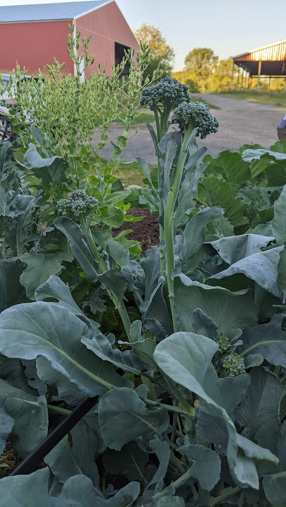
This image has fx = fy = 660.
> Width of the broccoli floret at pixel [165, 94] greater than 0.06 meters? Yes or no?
yes
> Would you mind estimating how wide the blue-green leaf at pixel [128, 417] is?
0.094 meters
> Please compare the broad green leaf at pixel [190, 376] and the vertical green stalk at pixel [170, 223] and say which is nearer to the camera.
the broad green leaf
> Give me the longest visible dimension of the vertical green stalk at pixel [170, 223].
0.339 meters
